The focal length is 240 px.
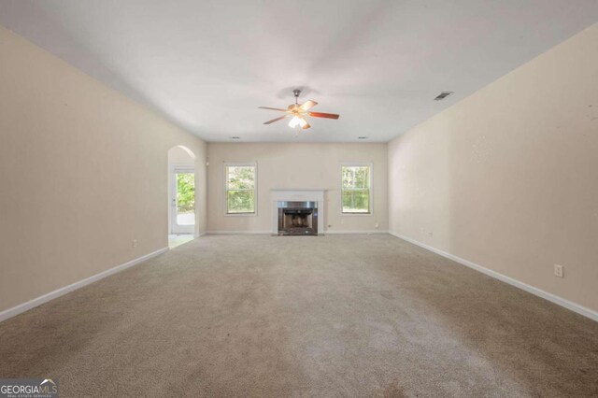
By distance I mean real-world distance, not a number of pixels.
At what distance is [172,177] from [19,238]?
190 inches

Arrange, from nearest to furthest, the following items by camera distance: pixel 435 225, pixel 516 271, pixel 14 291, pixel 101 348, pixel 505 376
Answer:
pixel 505 376, pixel 101 348, pixel 14 291, pixel 516 271, pixel 435 225

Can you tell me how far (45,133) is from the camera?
2.43 m

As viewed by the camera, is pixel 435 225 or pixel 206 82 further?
pixel 435 225

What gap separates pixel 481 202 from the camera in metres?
3.37

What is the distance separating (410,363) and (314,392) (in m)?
0.68

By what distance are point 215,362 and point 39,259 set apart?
7.38 ft

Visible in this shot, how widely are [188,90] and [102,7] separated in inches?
58.2

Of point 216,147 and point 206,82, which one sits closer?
point 206,82

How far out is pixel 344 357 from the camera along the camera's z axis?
1.60 m

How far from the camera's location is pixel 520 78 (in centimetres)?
275

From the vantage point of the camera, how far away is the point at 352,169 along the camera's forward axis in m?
6.87

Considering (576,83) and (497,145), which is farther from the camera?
(497,145)

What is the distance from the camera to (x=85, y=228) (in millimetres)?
2883

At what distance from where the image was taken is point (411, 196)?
549 cm

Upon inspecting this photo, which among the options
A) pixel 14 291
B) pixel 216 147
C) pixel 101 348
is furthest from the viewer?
pixel 216 147

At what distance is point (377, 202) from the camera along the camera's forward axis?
680 cm

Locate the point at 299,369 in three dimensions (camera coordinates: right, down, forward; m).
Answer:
(0.00, 1.07, 1.49)

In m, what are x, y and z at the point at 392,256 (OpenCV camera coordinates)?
(1.69, 1.03, 4.25)

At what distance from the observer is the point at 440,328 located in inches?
76.2

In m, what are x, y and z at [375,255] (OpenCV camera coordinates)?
(1.39, 1.03, 4.31)

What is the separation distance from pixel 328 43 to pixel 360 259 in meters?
3.18

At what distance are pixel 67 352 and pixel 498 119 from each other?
16.1ft
